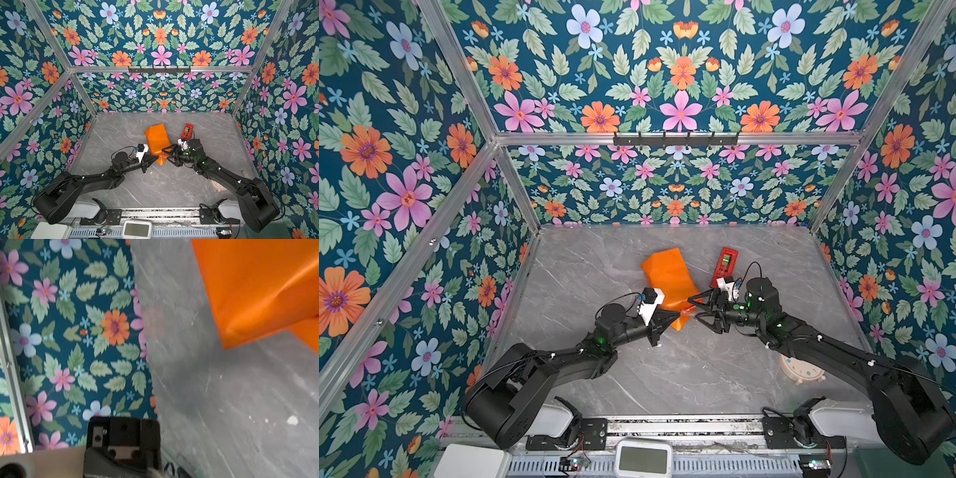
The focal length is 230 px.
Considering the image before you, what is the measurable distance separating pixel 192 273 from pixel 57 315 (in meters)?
0.464

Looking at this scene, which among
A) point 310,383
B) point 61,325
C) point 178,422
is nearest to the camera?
point 310,383

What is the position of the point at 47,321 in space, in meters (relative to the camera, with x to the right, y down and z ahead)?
(-0.331, -0.104, 0.658)

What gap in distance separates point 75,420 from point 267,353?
0.609 meters

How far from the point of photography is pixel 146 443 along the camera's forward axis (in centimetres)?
20.7

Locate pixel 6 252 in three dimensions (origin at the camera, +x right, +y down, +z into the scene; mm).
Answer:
(-425, -274, 618)

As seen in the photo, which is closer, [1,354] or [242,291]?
[242,291]

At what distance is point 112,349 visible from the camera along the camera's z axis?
0.725 m

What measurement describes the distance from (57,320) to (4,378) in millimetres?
217

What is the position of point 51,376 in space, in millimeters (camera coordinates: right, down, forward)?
(-326, 53, 662)

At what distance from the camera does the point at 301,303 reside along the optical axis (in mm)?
139

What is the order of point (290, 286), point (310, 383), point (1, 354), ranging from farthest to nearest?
1. point (1, 354)
2. point (310, 383)
3. point (290, 286)

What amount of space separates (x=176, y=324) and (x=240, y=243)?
0.984 ft

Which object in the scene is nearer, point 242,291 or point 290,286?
point 290,286

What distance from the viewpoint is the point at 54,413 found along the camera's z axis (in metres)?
0.665

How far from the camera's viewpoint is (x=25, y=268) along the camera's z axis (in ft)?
2.085

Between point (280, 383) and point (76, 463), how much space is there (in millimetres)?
212

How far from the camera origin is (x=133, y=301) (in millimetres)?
745

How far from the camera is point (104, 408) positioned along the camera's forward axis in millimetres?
718

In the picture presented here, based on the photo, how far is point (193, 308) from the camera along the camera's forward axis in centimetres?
38.3

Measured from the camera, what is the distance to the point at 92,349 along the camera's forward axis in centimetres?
70.4

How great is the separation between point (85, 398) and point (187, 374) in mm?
395

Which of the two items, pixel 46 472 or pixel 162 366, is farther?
pixel 162 366
